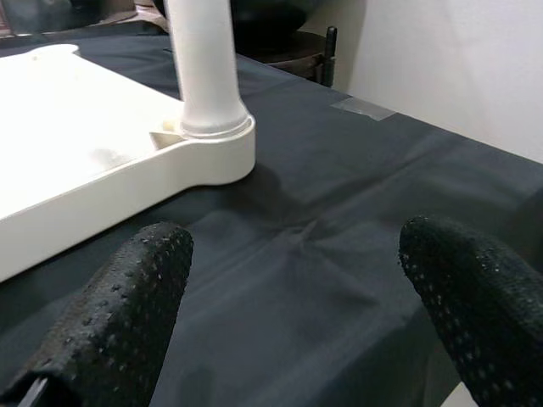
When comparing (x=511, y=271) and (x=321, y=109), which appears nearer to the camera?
(x=511, y=271)

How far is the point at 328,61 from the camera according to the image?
725 millimetres

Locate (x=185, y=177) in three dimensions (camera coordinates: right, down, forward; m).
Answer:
(-0.070, -0.020, 0.272)

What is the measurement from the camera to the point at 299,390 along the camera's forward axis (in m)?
0.160

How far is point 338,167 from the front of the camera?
0.311 meters

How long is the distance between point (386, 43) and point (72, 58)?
0.654 meters

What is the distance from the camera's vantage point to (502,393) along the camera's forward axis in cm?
6.1

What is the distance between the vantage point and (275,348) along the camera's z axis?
0.572ft

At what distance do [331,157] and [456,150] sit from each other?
12.3 cm

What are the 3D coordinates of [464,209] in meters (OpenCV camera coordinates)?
(0.144, 0.005, 0.261)

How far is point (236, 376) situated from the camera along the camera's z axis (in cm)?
16.4

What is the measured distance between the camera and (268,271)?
21.4cm

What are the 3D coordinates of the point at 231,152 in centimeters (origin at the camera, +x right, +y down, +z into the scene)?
(-3.5, -4.1, 28.0)

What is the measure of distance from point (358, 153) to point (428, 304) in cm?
26.1

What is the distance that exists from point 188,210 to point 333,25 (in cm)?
76.0

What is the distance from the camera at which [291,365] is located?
0.550 ft

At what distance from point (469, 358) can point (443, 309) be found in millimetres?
11

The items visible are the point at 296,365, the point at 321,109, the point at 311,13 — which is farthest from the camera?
the point at 311,13

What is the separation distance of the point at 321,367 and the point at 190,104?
203mm

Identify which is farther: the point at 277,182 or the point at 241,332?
the point at 277,182

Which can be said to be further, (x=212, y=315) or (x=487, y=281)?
(x=212, y=315)

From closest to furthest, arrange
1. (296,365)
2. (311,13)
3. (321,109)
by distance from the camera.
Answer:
(296,365) < (321,109) < (311,13)

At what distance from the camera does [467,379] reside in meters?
0.069
